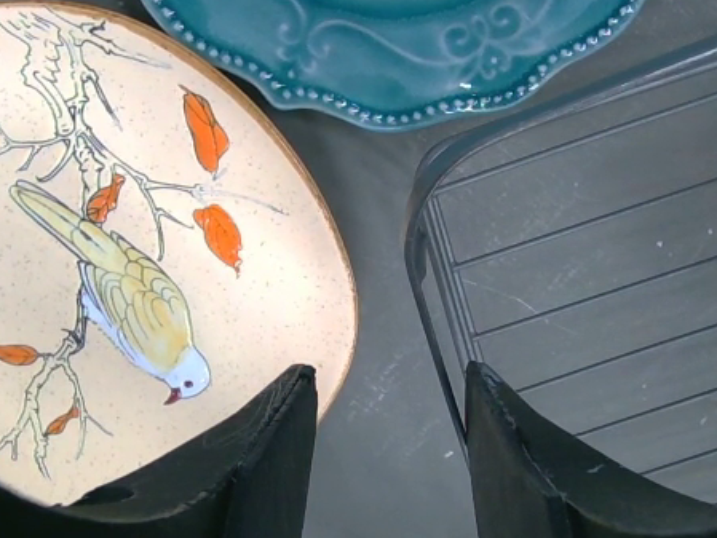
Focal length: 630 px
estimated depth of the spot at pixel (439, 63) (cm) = 21.3
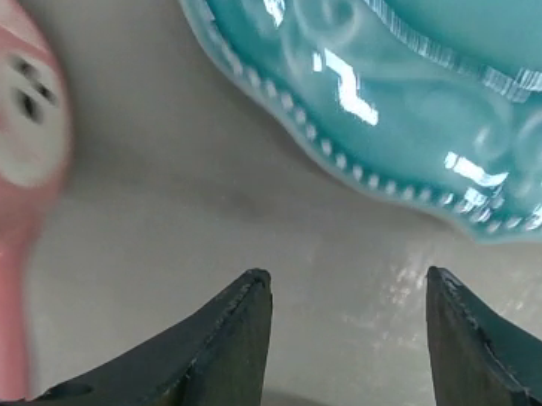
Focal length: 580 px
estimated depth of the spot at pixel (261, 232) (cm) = 16.7
